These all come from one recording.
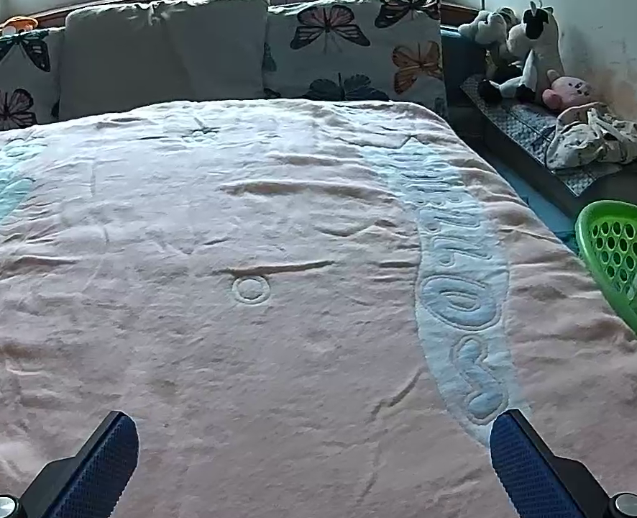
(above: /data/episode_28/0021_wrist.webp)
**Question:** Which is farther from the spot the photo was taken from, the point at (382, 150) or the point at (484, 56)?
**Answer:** point at (484, 56)

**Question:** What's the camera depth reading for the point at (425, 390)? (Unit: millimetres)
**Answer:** 236

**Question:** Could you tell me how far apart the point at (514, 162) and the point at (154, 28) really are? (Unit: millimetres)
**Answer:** 1100

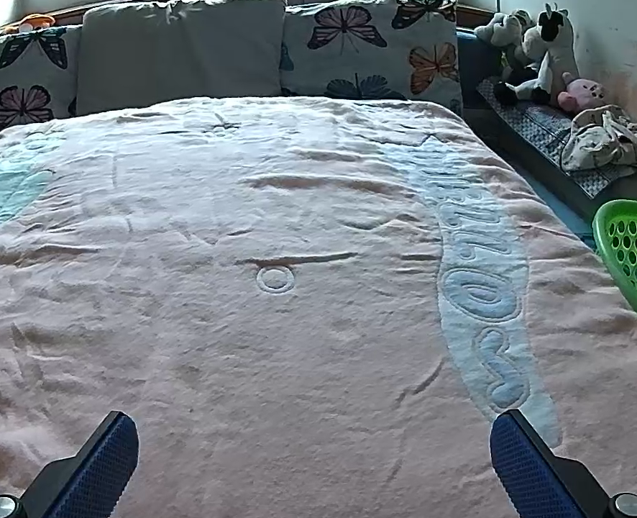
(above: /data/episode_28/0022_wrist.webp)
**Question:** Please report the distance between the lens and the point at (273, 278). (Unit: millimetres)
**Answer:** 295

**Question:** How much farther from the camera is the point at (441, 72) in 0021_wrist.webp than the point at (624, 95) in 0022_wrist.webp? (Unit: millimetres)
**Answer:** 252

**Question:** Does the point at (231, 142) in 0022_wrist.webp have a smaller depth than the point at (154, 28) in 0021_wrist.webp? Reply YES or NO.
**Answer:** YES

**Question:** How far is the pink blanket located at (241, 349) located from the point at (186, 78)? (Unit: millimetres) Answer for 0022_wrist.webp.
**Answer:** 1048

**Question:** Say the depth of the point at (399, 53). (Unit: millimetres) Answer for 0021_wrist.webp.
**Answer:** 1188

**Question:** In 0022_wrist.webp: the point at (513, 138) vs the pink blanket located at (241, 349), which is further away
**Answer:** point at (513, 138)

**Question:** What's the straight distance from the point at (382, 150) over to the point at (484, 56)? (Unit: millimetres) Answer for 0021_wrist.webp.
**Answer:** 1145

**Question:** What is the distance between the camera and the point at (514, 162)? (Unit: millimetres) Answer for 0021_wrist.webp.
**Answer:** 1232

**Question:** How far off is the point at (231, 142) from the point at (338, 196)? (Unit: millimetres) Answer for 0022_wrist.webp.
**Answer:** 164

